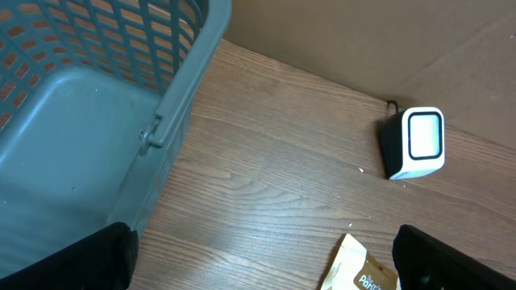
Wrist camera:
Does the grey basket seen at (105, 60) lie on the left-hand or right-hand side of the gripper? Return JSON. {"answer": "left"}
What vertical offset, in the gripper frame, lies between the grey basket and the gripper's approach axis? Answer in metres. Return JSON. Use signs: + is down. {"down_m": -0.015}
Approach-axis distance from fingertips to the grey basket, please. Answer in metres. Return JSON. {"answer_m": 0.348}
